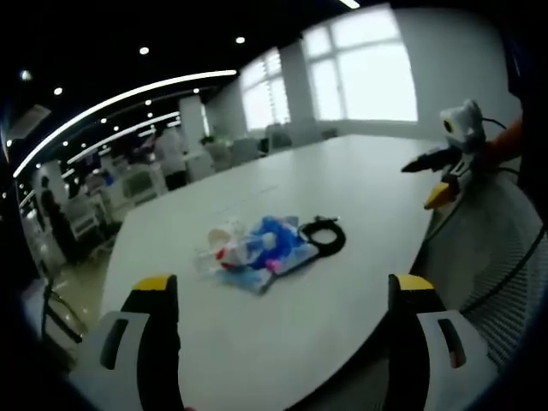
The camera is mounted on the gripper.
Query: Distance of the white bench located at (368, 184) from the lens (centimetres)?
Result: Approx. 62.5 cm.
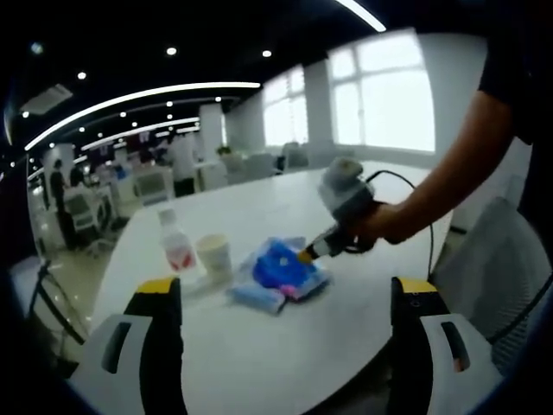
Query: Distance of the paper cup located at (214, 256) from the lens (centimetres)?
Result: Approx. 32.5 cm.
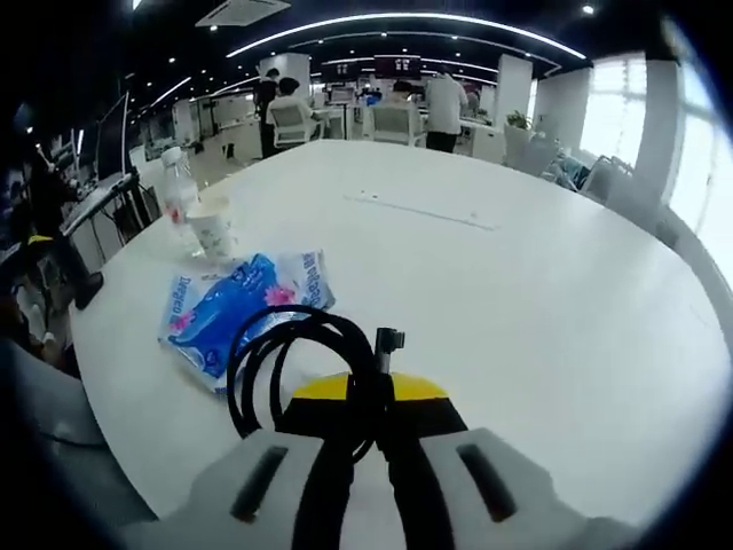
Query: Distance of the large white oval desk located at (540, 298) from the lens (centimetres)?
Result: Approx. 26.8 cm.
